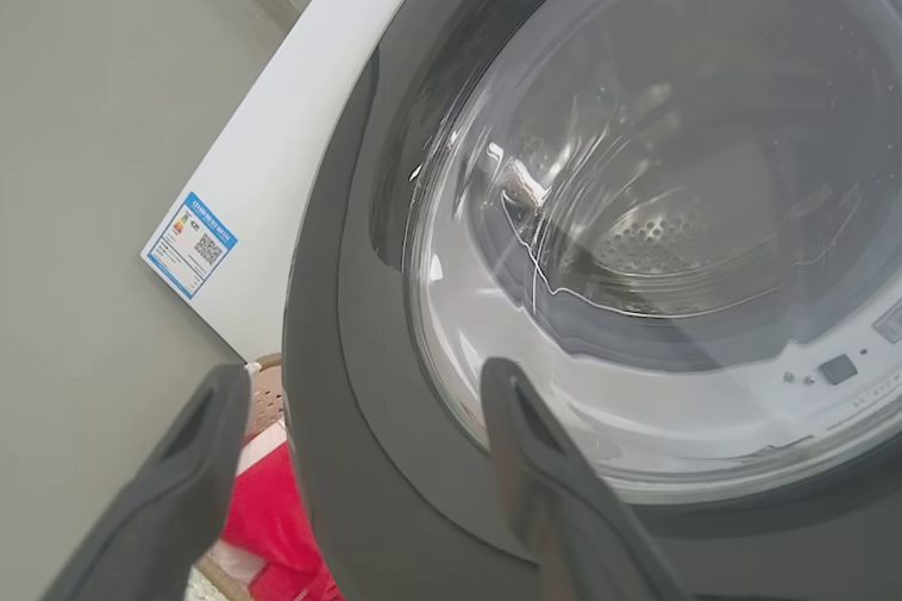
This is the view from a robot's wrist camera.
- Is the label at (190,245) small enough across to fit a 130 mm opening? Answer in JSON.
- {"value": true}
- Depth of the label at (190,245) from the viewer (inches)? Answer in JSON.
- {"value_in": 22.7}
